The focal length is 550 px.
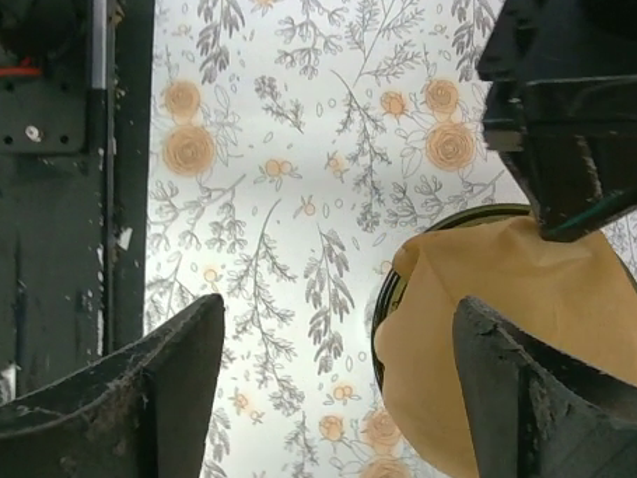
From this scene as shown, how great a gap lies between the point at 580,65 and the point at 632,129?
0.072 ft

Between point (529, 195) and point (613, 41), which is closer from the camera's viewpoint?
point (613, 41)

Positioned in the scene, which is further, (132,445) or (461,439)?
(461,439)

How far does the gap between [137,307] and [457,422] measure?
29.2cm

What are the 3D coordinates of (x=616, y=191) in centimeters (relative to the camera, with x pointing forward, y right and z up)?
(16.9, 9.4, 1.5)

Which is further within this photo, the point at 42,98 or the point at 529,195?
the point at 42,98

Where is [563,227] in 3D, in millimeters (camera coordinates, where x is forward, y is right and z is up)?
(195, 89, 4)

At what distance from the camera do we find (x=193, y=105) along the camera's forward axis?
1.405 ft

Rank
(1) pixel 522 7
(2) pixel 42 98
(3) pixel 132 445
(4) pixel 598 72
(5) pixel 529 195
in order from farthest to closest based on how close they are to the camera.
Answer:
(2) pixel 42 98, (5) pixel 529 195, (1) pixel 522 7, (4) pixel 598 72, (3) pixel 132 445

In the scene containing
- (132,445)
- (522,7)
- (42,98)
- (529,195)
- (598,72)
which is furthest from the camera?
(42,98)

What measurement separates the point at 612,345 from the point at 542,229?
0.160ft

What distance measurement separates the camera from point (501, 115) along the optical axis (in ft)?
0.42

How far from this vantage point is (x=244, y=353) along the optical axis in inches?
16.16

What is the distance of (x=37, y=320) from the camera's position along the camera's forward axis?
0.41 meters

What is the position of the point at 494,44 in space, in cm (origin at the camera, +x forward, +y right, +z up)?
(14.4, 4.7, 5.2)

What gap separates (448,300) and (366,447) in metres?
0.25

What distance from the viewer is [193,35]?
434 millimetres

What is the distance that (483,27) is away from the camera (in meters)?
0.44

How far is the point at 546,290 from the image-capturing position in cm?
19.5

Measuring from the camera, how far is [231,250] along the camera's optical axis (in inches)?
16.45

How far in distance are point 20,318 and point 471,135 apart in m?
0.37

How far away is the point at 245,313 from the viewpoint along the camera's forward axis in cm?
41.3

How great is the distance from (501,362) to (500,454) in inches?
0.73
